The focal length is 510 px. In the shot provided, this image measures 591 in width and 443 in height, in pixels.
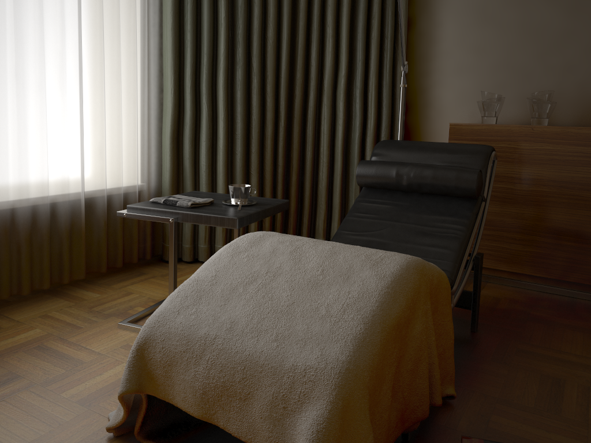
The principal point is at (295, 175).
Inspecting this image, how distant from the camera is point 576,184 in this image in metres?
2.63

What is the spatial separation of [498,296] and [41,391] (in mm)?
2150

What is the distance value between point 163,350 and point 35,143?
1.53 meters

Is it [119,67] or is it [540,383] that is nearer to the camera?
[540,383]

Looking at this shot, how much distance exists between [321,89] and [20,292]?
2013 mm

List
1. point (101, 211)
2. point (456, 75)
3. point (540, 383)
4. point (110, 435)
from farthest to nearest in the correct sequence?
1. point (456, 75)
2. point (101, 211)
3. point (540, 383)
4. point (110, 435)

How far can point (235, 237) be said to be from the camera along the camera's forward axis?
2.49m

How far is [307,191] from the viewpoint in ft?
10.8

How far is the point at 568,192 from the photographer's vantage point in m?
2.66

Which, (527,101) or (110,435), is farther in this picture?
(527,101)

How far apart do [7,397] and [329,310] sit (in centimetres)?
111

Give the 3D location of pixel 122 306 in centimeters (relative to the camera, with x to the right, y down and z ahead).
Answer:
(-81, 61, 237)

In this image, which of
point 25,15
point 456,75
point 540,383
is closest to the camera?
point 540,383

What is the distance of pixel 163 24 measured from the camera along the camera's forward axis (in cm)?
294

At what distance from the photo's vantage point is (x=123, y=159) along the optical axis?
2.83 metres

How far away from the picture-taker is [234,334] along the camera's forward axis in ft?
4.04

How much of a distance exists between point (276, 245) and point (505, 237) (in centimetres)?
177

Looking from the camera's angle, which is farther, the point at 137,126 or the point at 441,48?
the point at 441,48

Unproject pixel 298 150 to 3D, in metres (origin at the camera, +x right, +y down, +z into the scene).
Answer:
(0.02, -0.16, 3.22)

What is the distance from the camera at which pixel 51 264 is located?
2511 mm

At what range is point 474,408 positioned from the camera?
1.61 meters

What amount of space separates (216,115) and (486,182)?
1569mm

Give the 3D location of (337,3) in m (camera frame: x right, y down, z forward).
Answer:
(0.26, -1.09, 3.22)
